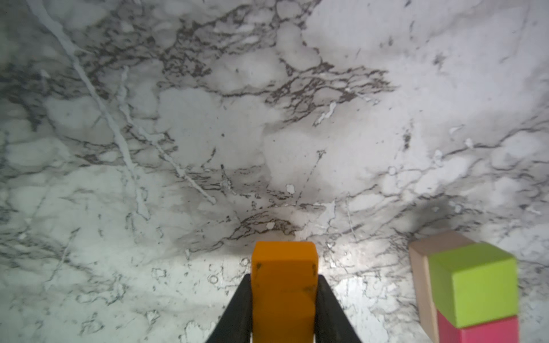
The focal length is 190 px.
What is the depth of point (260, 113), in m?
0.10
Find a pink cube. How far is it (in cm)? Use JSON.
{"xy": [492, 329], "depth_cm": 9.3}
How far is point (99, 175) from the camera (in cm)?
10.6
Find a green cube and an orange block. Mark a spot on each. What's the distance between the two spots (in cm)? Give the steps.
Green cube: pixel (473, 272), depth ≈ 8.8 cm
Orange block: pixel (284, 262), depth ≈ 7.9 cm
Gap across the image ≈ 8.7 cm
Depth gap = 8.8 - 7.9 = 0.9 cm
Distance = sqrt(gap across the image^2 + depth gap^2) = sqrt(8.7^2 + 0.9^2) = 8.7 cm
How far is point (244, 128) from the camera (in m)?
0.10
